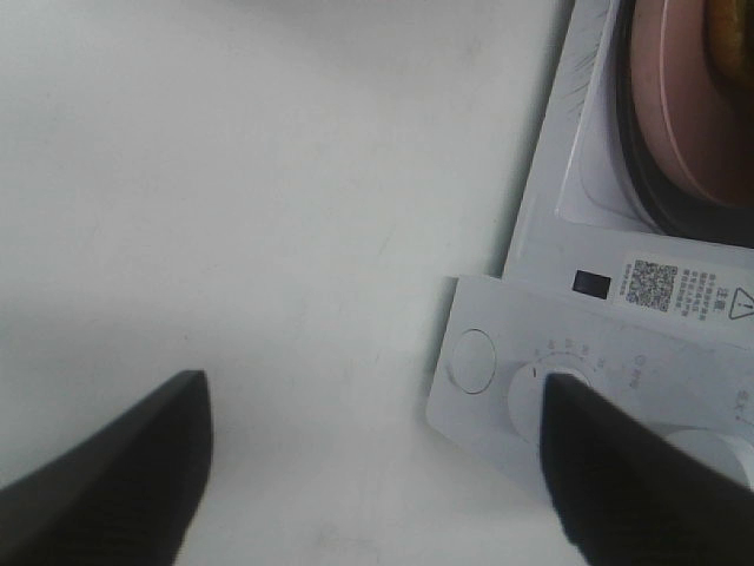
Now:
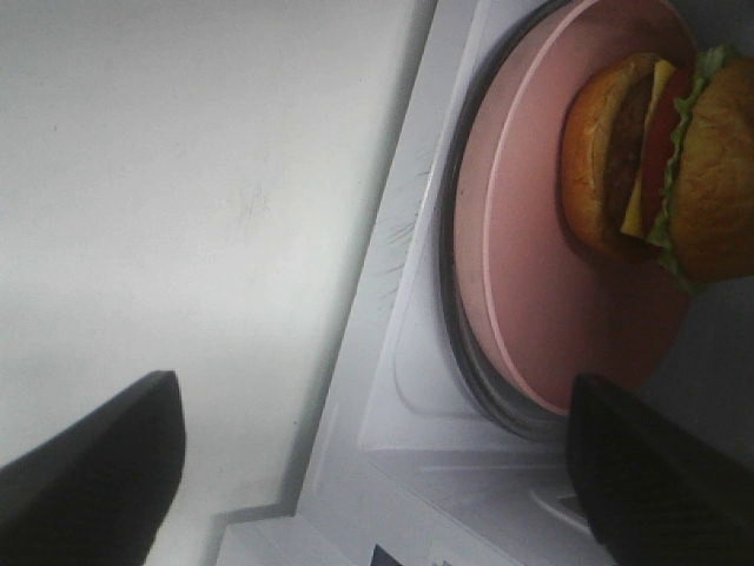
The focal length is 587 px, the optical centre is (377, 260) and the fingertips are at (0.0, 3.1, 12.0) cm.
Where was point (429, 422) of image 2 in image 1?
[604, 214]
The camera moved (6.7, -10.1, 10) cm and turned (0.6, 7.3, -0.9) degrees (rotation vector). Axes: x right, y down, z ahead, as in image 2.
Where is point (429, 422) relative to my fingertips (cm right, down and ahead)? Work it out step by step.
In image 1: (604, 214)
Lens distortion: small
Corrected for the turn = (604, 214) rotated by (-0.6, -7.3, 0.9) degrees = (522, 225)
Disparity in y = 225 - 422 = -197 px
Pixels from centre = 225 - 260 = -35 px
Depth = (focal length * move down - pixels from centre * move ahead) / disparity = (587 * (-10.1) - (-35) * 10) / (-197) = (-5928.7 - (-350)) / (-197) = -5578.7 / (-197) = 28.3 cm
Right of the camera = (x - centre x) * depth / focal length = (429 - 377) * 28.3 / 587 = 2.5 cm
Down from the camera = (y - centre y) * depth / focal length = (422 - 260) * 28.3 / 587 = 7.8 cm
From the fingertips = (right, down, depth) - fingertips = (2.5, 7.8, 28.3) - (0.0, 3.1, 12.0) = (2.5, 4.7, 16.3) cm
If I closed now, would that point be between the fingertips? no
